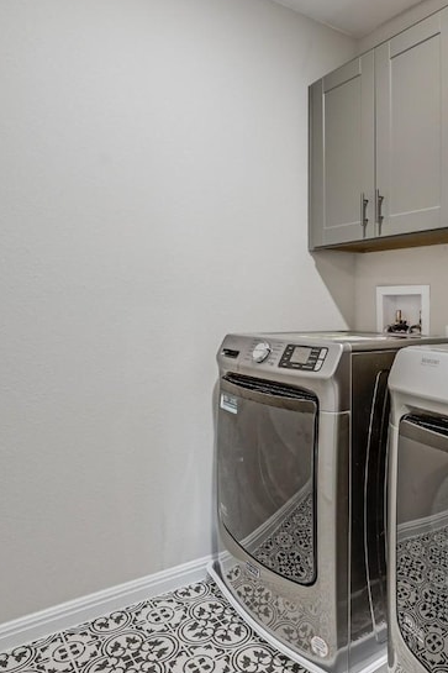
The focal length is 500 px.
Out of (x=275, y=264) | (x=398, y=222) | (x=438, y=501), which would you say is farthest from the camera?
(x=275, y=264)

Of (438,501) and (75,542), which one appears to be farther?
(75,542)

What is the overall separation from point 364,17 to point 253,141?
862mm

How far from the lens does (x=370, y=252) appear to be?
243cm

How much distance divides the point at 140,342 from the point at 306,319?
2.69 ft

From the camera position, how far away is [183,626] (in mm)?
1872

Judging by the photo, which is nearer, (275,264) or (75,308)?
(75,308)

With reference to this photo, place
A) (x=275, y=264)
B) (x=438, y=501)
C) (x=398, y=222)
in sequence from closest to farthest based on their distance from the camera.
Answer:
(x=438, y=501) < (x=398, y=222) < (x=275, y=264)

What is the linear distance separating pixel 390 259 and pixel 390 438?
126 cm

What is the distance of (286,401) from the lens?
1640 mm

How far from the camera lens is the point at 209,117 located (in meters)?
2.04

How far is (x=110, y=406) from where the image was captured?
1949 millimetres

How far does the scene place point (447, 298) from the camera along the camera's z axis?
2.01 metres

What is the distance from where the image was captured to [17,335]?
177 centimetres

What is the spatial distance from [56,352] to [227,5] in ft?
5.23

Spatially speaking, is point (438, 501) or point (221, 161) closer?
point (438, 501)

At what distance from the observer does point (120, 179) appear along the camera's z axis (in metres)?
1.89

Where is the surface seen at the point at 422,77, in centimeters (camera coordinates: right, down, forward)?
(73, -96, 169)

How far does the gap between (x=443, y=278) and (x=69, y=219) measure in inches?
59.1

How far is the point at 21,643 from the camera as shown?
1844mm

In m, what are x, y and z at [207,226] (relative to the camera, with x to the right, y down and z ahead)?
(-0.06, -0.47, 2.08)

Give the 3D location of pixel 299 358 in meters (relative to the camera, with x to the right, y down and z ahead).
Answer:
(0.24, 0.06, 1.58)

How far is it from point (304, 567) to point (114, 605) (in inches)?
31.3
